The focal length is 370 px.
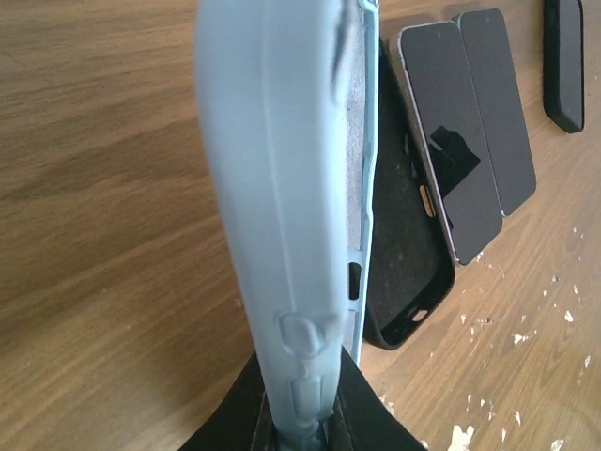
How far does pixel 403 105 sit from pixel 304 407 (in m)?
0.18

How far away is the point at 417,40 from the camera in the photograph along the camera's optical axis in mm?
207

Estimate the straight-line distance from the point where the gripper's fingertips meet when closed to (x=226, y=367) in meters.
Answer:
0.05

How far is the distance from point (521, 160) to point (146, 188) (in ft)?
0.93

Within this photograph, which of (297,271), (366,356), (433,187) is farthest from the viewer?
(433,187)

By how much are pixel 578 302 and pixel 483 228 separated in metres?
0.22

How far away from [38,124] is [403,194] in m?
0.16

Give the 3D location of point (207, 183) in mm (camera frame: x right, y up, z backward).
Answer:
(-34, 17, -137)

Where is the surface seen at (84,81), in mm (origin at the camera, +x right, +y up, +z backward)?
(-67, 46, -114)

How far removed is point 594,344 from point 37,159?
1.701 ft

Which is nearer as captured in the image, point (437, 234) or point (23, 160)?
point (23, 160)

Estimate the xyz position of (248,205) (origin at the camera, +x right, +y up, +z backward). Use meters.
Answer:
(-0.007, 0.003, -0.048)

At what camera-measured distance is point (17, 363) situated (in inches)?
3.97

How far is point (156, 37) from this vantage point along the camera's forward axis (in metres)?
0.13

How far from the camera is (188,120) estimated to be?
0.439 feet

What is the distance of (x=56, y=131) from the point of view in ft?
0.36

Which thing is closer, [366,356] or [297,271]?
[297,271]

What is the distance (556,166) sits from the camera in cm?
35.7

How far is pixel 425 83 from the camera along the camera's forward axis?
211mm

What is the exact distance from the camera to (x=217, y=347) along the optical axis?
13.6cm

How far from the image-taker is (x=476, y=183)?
24.3cm

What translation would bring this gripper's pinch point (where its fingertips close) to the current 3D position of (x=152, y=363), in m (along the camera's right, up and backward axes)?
(-0.050, -0.010, -0.027)

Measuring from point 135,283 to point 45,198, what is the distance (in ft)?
0.12

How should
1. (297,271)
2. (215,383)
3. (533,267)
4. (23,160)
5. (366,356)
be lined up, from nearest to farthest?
(297,271) < (23,160) < (215,383) < (366,356) < (533,267)

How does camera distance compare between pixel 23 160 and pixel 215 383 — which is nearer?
pixel 23 160

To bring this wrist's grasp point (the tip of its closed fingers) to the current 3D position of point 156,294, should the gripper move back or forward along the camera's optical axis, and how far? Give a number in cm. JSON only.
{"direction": "forward", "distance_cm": 2.9}

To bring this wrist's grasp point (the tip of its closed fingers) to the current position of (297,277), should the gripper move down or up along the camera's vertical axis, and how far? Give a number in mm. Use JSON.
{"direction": "up", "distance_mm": 27}
